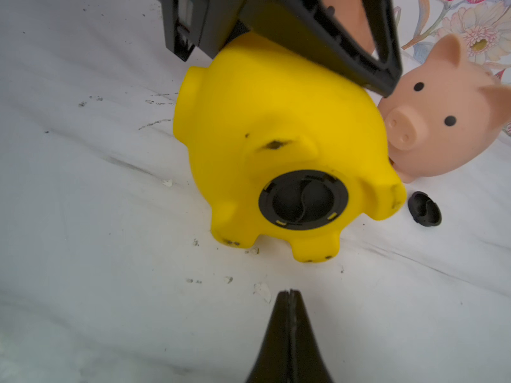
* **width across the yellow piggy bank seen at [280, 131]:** 3.6 in
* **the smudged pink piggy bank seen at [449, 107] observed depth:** 6.7 in
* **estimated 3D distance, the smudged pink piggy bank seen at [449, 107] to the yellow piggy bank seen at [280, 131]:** 6.5 in
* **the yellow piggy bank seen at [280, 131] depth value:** 3.1 in
